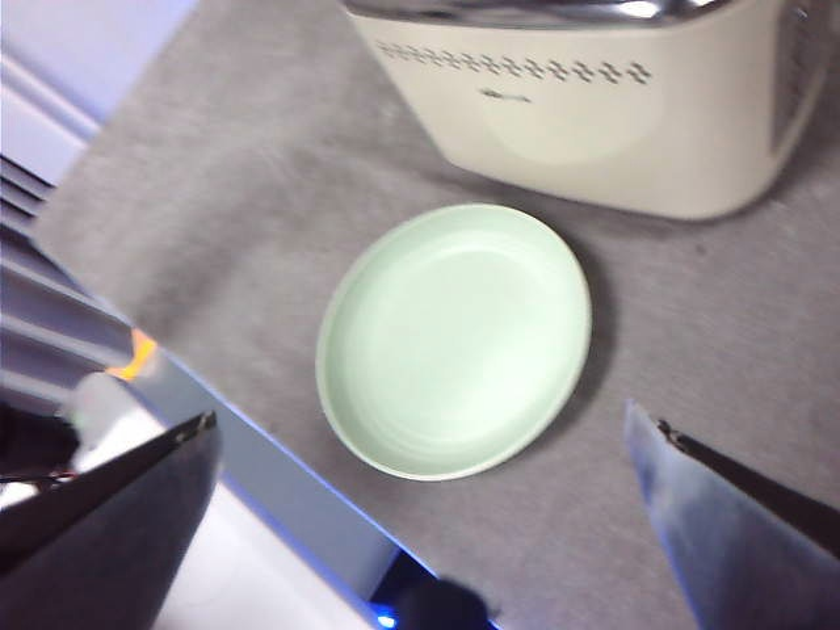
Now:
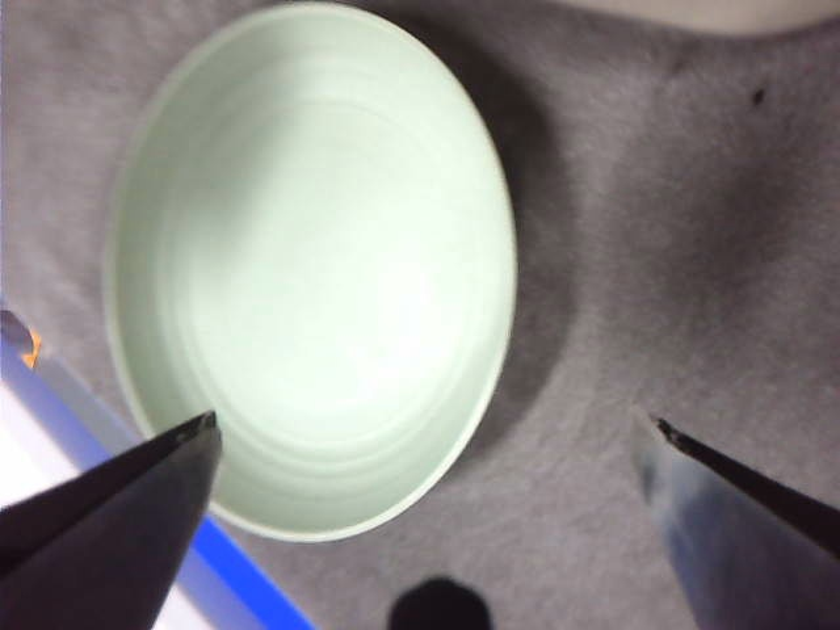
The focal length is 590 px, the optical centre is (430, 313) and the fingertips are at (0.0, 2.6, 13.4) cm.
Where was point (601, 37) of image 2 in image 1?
[624, 225]
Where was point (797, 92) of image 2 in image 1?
[717, 248]
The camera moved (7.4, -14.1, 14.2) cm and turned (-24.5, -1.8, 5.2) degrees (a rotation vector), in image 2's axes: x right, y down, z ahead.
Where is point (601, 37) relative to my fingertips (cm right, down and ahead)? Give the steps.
Same point in image 1: (624, 225)
Lens distortion: small
Without the rotation = (624, 225) rotated by (24.5, 1.8, -5.2) degrees = (660, -97)
Shift in y = -97 - 37 = -134 px
Pixels from centre = -97 - 313 = -410 px
Depth = (focal length × move down - pixels from centre × move ahead) / shift = (590 × (-14.1) - (-410) × 14.2) / (-134) = (-8319 - (-5822)) / (-134) = -2497 / (-134) = 18.6 cm
Right of the camera = (x - centre x) × depth / focal length = (601 - 430) × 18.6 / 590 = 5.4 cm
Down from the camera = (y - centre y) × depth / focal length = (37 - 313) × 18.6 / 590 = -8.7 cm
From the fingertips = (right, down, depth) - fingertips = (5.4, -8.7, 18.6) - (0.0, 2.6, 13.4) = (5.4, -11.3, 5.2) cm
Is that point where the fingertips would close? no
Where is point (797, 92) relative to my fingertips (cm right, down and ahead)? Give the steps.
Same point in image 1: (717, 248)
Lens distortion: small
Without the rotation = (717, 248) rotated by (24.5, 1.8, -5.2) degrees = (771, -77)
Shift in y = -77 - 92 = -169 px
Pixels from centre = -77 - 313 = -390 px
Depth = (focal length × move down - pixels from centre × move ahead) / shift = (590 × (-14.1) - (-390) × 14.2) / (-169) = (-8319 - (-5538)) / (-169) = -2781 / (-169) = 16.5 cm
Right of the camera = (x - centre x) × depth / focal length = (797 - 430) × 16.5 / 590 = 10.3 cm
Down from the camera = (y - centre y) × depth / focal length = (92 - 313) × 16.5 / 590 = -6.2 cm
From the fingertips = (right, down, depth) - fingertips = (10.3, -6.2, 16.5) - (0.0, 2.6, 13.4) = (10.3, -8.8, 3.1) cm
Is that point where the fingertips would close? no
